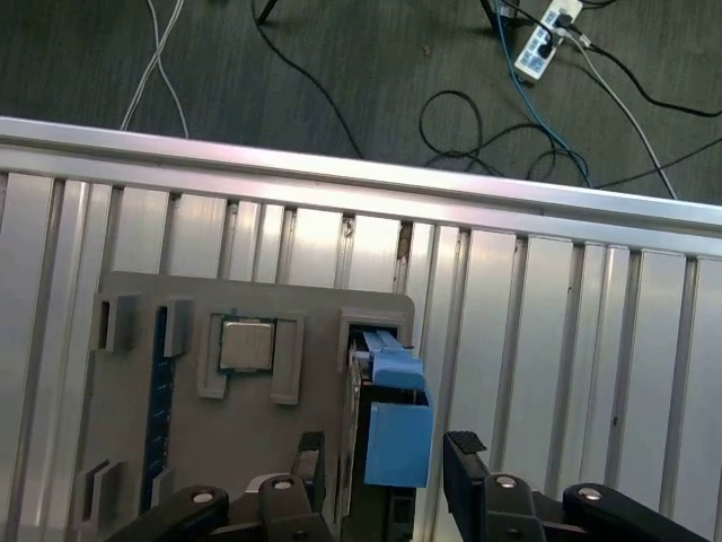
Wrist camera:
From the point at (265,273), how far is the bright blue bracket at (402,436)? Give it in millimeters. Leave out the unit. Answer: 185
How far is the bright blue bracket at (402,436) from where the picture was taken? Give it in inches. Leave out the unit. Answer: 5.7
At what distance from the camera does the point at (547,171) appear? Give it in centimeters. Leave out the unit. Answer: 116.7
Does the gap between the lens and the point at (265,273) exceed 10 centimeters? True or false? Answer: True.
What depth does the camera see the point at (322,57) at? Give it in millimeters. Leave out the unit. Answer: 1167
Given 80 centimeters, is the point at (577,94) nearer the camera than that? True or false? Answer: False.
